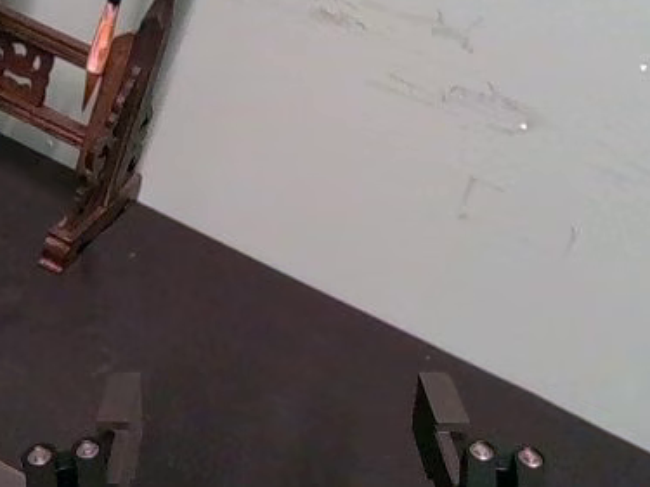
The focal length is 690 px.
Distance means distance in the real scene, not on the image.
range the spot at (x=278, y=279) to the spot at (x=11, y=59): 205mm
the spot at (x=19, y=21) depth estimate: 343mm
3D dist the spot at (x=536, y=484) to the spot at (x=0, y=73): 342mm
